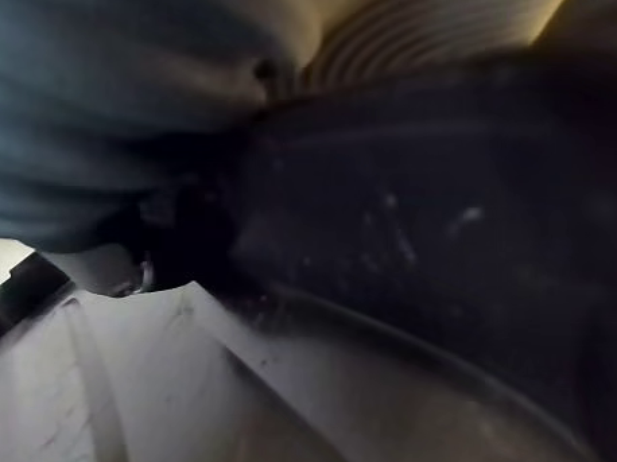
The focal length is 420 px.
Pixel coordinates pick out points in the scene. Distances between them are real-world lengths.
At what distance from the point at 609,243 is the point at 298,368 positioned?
2.37 inches

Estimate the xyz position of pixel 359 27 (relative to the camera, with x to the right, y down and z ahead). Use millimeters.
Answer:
(8, -33, 73)

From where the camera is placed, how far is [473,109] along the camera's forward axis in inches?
2.68

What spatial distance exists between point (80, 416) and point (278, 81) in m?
0.103

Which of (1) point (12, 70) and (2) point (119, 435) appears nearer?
(1) point (12, 70)

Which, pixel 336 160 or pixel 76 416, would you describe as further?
pixel 76 416

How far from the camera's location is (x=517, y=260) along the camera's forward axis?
0.069 metres

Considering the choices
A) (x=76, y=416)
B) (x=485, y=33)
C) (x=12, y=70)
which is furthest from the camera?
(x=76, y=416)

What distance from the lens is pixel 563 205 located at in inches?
2.62

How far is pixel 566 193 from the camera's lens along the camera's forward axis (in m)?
0.066

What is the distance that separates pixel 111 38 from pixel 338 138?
0.037 metres

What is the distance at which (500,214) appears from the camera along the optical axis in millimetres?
69

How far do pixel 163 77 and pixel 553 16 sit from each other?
74mm

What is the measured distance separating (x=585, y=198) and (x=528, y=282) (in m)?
0.015

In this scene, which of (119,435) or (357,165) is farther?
(119,435)

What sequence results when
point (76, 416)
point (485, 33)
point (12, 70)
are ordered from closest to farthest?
point (12, 70) → point (485, 33) → point (76, 416)

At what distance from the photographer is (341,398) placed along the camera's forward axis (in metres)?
0.080

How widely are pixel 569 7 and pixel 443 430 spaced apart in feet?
0.289

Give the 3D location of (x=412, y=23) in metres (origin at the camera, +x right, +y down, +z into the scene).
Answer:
(0.017, -0.034, 0.075)

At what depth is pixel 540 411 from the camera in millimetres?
67

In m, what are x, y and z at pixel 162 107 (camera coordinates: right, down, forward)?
(-0.022, -0.019, 0.066)

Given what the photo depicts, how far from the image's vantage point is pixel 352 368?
8.3 centimetres

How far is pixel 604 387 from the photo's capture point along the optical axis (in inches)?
2.53
